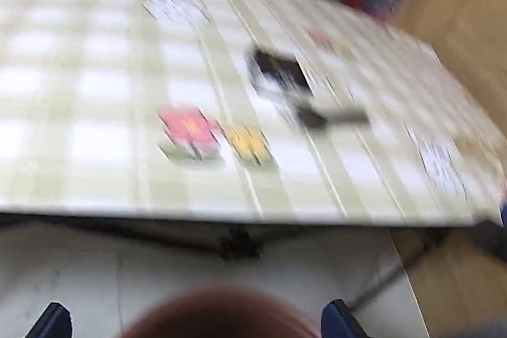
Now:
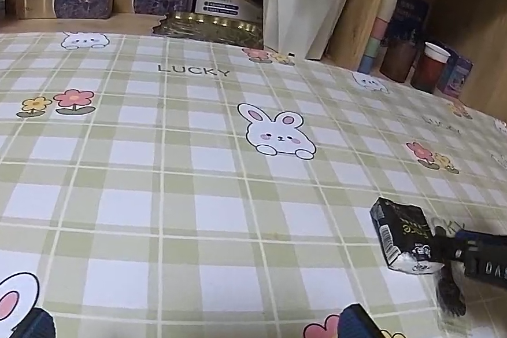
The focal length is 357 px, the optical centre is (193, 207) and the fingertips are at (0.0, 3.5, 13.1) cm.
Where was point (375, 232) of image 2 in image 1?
[247, 70]
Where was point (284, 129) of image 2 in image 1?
[181, 5]
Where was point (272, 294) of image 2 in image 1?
[141, 94]
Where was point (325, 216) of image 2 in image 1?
[201, 56]
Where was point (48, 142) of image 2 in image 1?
out of view
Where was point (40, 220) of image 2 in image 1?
out of view
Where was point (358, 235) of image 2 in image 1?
[230, 69]
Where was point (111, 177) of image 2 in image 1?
[29, 30]
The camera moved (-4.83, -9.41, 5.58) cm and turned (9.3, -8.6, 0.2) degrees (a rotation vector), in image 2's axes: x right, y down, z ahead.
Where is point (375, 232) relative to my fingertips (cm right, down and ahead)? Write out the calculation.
In image 1: (247, 70)
Lens distortion: too large to triangulate
Estimated depth ≈ 25.7 cm
Right of the camera ≈ 14.4 cm
Down from the camera ≈ 2.0 cm
Offset = (right, down, depth) - fingertips = (14.4, 2.0, 25.7) - (0.0, 3.5, 13.1) = (14.4, -1.5, 12.6) cm
Between the fingers? no
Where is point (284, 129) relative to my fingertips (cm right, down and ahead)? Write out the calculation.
In image 1: (181, 5)
Lens distortion: too large to triangulate
Estimated depth ≈ 34.7 cm
Right of the camera ≈ 9.2 cm
Down from the camera ≈ -7.8 cm
Offset = (right, down, depth) - fingertips = (9.2, -7.8, 34.7) - (0.0, 3.5, 13.1) = (9.2, -11.3, 21.6) cm
Between the fingers? no
